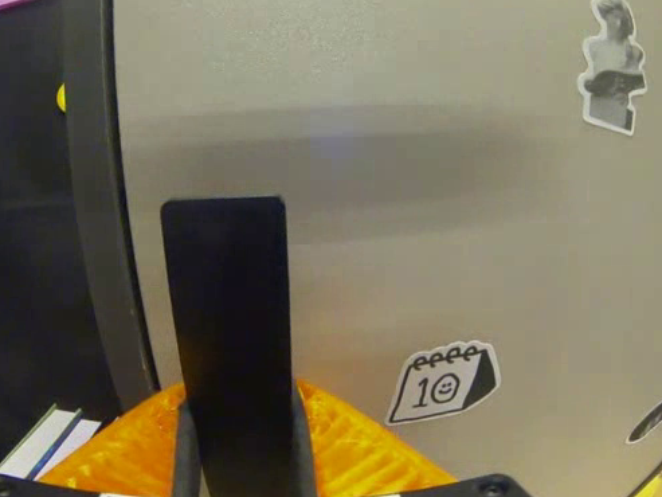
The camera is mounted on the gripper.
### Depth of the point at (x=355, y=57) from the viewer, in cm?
12 cm.

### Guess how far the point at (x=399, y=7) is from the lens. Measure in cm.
12 cm.

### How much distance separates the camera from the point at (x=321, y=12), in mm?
113 mm.

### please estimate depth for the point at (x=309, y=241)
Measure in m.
0.13 m.

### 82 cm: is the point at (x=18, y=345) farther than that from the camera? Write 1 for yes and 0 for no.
0

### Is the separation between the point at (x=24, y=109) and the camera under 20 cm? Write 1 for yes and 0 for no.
0

